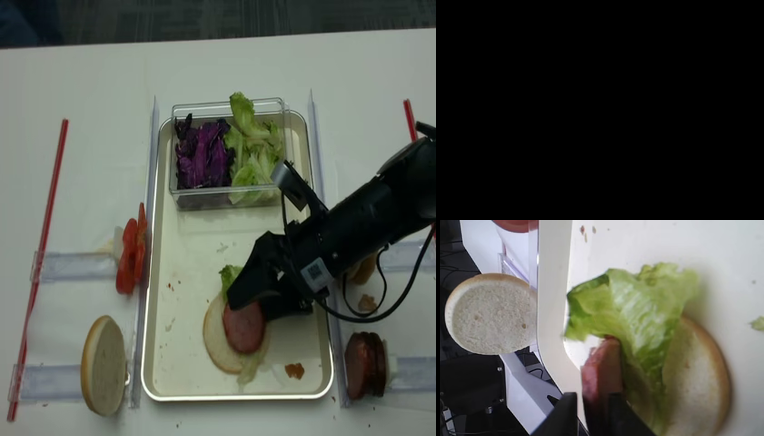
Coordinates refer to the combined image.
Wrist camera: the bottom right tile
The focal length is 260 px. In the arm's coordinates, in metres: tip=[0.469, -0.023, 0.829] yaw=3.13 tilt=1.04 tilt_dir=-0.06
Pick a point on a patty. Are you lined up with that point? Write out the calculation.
Patty: pixel (600, 376)
Spot straight below the gripper: (593, 413)
Gap right in the picture ~ 0.004 m
Gap up in the picture ~ 0.020 m
Picture right, in the arm's axes = (cos(yaw), sin(yaw)) = (cos(3.13), sin(3.13)) = (-1.000, 0.012)
Picture up, in the arm's axes = (-sin(yaw), cos(yaw)) = (-0.012, -1.000)
Move = gap right * picture right + gap up * picture up = 0.004 * (-1.000, 0.012) + 0.020 * (-0.012, -1.000) = (-0.004, -0.020) m
Goal = tip + move = (0.469, -0.023) + (-0.004, -0.020) = (0.465, -0.043) m
Distance to move = sqrt((-0.004)**2 + (-0.020)**2) = 0.02040 m
Lined up (within 0.02 m)? 0.02040 >= 0.02, so no
